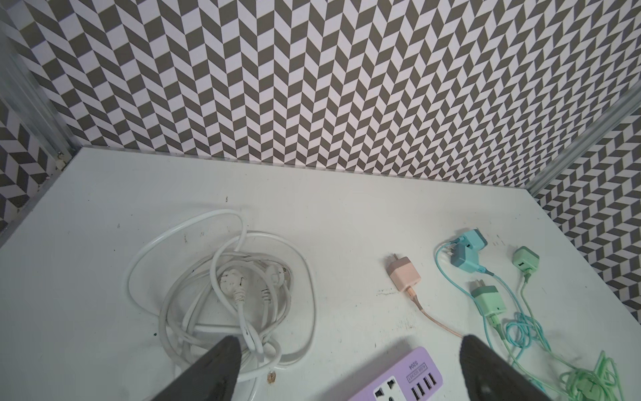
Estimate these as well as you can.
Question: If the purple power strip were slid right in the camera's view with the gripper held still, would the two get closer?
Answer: no

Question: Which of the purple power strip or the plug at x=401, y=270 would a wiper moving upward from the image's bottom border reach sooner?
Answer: the purple power strip

